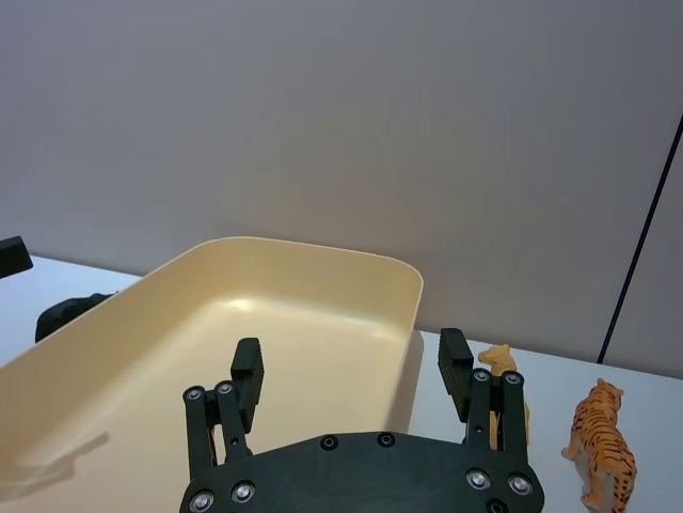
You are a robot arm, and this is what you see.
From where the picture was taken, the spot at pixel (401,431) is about 34.9cm away.
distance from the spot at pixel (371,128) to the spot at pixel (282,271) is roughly 18.4cm
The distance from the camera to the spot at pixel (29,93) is 49.7cm.
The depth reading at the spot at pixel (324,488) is 10.1cm.
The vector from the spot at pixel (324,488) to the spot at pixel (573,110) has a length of 37.2cm.
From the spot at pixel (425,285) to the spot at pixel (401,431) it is 16.1cm.
